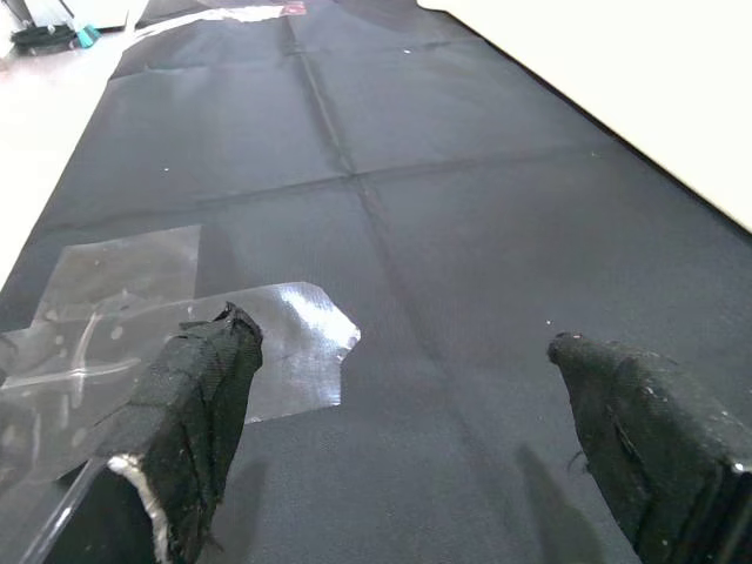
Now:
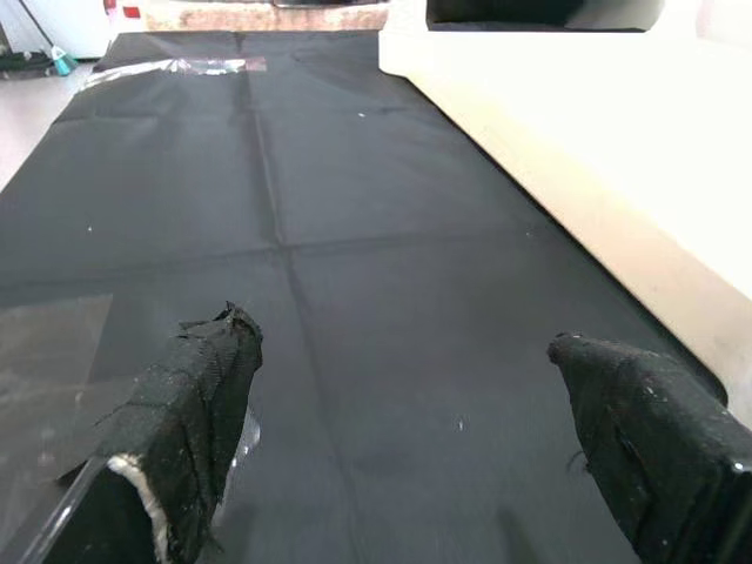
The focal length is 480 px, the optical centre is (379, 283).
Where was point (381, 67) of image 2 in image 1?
[419, 3]
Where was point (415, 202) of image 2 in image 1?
[475, 130]
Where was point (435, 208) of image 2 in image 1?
[496, 134]
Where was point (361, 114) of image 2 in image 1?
[406, 51]
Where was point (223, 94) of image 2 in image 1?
[268, 39]
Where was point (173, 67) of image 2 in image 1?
[214, 17]
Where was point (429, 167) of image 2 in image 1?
[484, 96]
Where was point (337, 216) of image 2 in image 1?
[400, 146]
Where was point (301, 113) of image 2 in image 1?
[347, 53]
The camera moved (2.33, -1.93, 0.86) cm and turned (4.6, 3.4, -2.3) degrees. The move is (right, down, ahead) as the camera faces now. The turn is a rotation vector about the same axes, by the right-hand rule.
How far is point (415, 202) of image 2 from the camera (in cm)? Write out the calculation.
Same point in image 1: (475, 130)
Lens distortion: small
Corrected for the turn = (475, 130) rotated by (-4.6, -3.4, 2.3) degrees = (449, 176)
Shift in x = 449 - 415 = 34 px
Pixels from centre = 449 - 379 = 70 px
Depth = (focal length * move right - pixels from centre * move ahead) / shift = (480 * 2.33 - 70 * 0.86) / 34 = (1118.4 - 60.2) / 34 = 1058.2 / 34 = 31.1 cm
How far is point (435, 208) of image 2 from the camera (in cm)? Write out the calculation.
Same point in image 1: (496, 134)
Lens distortion: small
Corrected for the turn = (496, 134) rotated by (-4.6, -3.4, 2.3) degrees = (469, 181)
Shift in x = 469 - 435 = 34 px
Pixels from centre = 469 - 379 = 90 px
Depth = (focal length * move right - pixels from centre * move ahead) / shift = (480 * 2.33 - 90 * 0.86) / 34 = (1118.4 - 77.4) / 34 = 1041 / 34 = 30.6 cm
